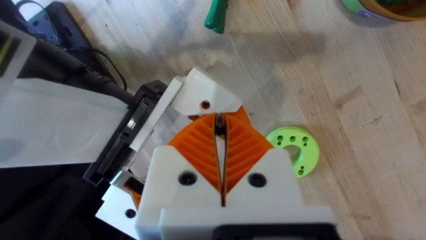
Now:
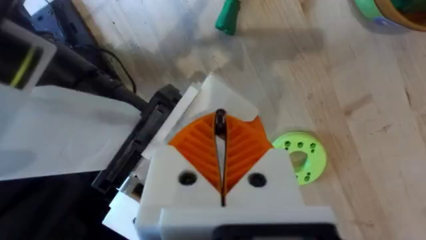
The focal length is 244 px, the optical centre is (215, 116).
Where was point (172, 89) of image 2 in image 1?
[159, 83]
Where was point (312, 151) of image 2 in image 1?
[305, 145]
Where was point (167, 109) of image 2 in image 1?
[152, 102]
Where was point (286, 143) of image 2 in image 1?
[278, 137]
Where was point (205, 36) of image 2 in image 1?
[195, 35]
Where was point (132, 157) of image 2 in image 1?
[121, 150]
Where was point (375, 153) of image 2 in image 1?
[367, 145]
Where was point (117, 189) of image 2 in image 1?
[109, 182]
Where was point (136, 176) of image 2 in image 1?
[129, 170]
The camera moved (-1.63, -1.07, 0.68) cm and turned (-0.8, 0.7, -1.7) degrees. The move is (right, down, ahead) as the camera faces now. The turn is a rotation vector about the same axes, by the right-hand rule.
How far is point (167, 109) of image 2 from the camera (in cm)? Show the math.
In image 1: (152, 102)
Lens distortion: small
With the camera's turn undone = (152, 102) rotated by (0.8, -0.7, 1.7) degrees = (149, 97)
Disparity in x = 149 - 167 = -18 px
Pixels from centre = 149 - 215 = -66 px
Depth = (focal length * move right - pixels from centre * move ahead) / disparity = (244 * (-1.63) - (-66) * 0.68) / (-18) = (-397.72 - (-44.88)) / (-18) = -352.84 / (-18) = 19.6 cm
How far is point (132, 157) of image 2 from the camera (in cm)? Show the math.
In image 1: (121, 150)
Lens distortion: small
With the camera's turn undone = (121, 150) rotated by (0.8, -0.7, 1.7) degrees = (117, 144)
Disparity in x = 117 - 132 = -15 px
Pixels from centre = 117 - 215 = -98 px
Depth = (focal length * move right - pixels from centre * move ahead) / disparity = (244 * (-1.63) - (-98) * 0.68) / (-15) = (-397.72 - (-66.64)) / (-15) = -331.08 / (-15) = 22.1 cm
